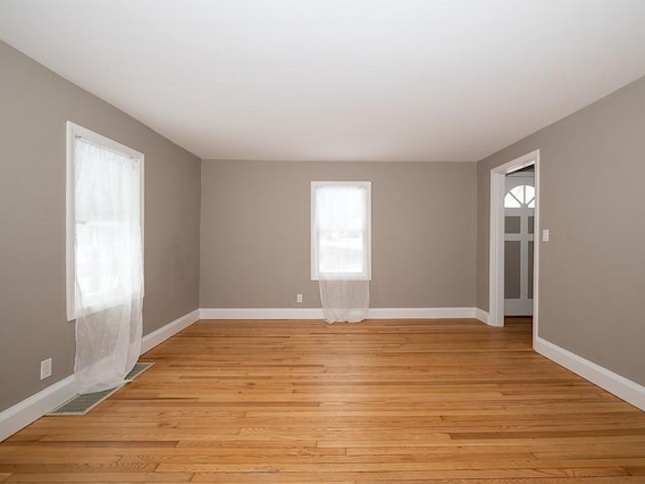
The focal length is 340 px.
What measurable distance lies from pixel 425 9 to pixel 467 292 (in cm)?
464

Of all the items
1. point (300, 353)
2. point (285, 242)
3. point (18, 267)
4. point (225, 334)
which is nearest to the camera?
point (18, 267)

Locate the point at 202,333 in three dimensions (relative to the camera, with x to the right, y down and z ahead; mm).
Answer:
(-1653, 1267, 4789)

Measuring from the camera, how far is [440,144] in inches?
177

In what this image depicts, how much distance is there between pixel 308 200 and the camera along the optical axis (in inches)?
218

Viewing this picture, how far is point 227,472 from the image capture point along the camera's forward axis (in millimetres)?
1941

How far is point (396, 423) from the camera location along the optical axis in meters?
2.39

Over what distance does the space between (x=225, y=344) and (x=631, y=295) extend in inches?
163

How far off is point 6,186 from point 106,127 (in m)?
1.19

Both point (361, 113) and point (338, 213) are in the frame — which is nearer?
point (361, 113)

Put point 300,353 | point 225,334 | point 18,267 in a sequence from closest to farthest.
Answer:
1. point 18,267
2. point 300,353
3. point 225,334

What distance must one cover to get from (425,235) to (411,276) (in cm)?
71

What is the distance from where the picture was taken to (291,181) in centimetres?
555

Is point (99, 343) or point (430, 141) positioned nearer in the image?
point (99, 343)

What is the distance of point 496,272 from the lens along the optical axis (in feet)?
16.3

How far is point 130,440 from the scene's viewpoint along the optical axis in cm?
227

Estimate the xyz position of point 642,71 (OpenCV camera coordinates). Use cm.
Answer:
(240, -128, 243)

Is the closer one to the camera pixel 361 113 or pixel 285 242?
pixel 361 113

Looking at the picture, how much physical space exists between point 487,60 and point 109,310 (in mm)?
3719

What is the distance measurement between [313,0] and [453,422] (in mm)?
2821

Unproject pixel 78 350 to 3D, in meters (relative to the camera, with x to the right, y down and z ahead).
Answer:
(-1.99, 0.89, 2.88)

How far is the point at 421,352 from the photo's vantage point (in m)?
3.88

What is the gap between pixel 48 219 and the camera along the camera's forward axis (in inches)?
103
